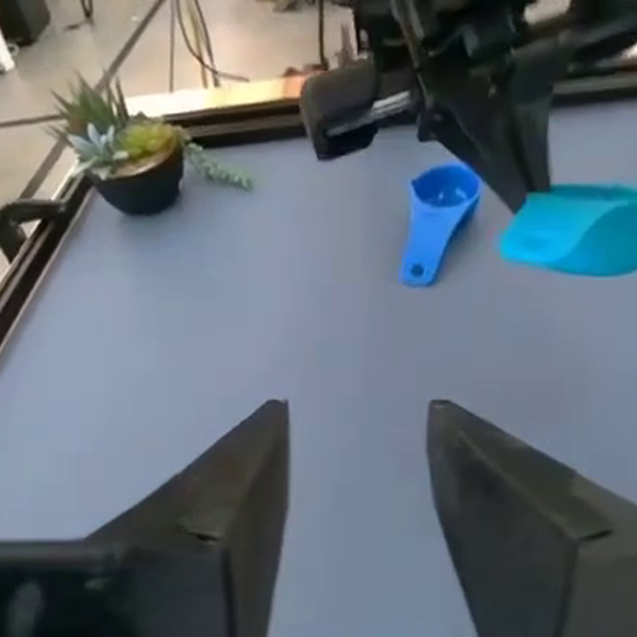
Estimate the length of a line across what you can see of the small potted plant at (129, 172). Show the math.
True size ≈ 9.8 cm
Edges: (109, 200), (167, 122)
Size in pixels = √((167 - 109)² + (200 - 122)²) = 97 px
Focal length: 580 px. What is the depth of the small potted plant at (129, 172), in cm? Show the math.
Depth = focal length × true size / size in pixels = 580 × 9.8 / 97 = 58.6 cm
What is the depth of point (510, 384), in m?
0.382
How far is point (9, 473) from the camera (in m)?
0.397
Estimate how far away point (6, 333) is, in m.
0.501
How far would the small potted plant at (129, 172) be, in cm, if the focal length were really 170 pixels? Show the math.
Depth = focal length × true size / size in pixels = 170 × 9.8 / 97 = 17.2 cm
